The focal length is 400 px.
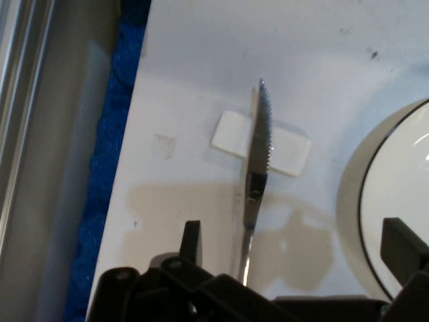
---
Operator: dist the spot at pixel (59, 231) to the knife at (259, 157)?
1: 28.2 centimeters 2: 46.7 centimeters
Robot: 2: 46.7 centimeters
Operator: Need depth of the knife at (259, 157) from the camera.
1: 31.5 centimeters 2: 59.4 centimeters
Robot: 1: 31.5 centimeters
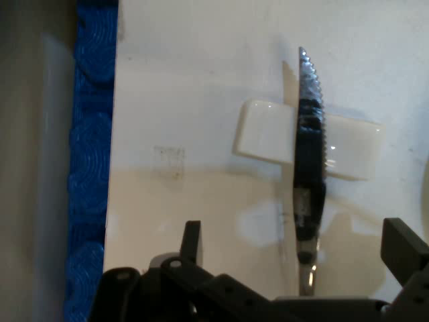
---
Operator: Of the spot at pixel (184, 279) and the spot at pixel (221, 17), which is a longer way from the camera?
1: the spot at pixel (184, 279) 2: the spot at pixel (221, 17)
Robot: 2: the spot at pixel (221, 17)
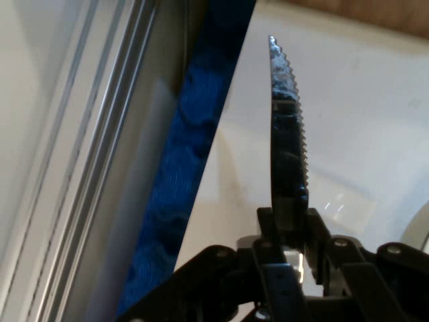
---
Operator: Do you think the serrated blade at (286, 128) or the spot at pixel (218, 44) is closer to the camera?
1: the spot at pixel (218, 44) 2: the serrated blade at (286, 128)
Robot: 2: the serrated blade at (286, 128)
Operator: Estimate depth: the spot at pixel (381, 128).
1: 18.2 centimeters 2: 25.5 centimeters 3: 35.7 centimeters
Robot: 3: 35.7 centimeters
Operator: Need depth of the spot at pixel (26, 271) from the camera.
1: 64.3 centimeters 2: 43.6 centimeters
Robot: 2: 43.6 centimeters
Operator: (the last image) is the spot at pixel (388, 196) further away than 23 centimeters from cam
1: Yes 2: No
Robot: 1: Yes
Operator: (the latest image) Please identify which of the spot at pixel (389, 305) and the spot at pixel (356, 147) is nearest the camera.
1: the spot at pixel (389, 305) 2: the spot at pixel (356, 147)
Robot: 1: the spot at pixel (389, 305)
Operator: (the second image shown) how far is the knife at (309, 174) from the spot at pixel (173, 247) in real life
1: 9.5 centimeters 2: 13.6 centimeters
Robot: 1: 9.5 centimeters
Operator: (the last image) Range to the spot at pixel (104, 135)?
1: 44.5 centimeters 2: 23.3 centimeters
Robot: 1: 44.5 centimeters
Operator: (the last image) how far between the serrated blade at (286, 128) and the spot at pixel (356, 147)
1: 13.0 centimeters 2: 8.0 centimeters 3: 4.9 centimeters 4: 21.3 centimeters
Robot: 4: 21.3 centimeters
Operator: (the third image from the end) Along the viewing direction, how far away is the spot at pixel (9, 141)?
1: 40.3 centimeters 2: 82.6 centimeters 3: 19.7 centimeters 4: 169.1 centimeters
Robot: 1: 40.3 centimeters
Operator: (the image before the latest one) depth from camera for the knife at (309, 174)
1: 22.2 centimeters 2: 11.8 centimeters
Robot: 1: 22.2 centimeters
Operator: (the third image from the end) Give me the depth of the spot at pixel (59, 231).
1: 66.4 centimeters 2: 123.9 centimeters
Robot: 1: 66.4 centimeters
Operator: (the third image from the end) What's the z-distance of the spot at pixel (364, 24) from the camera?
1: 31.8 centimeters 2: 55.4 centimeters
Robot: 1: 31.8 centimeters
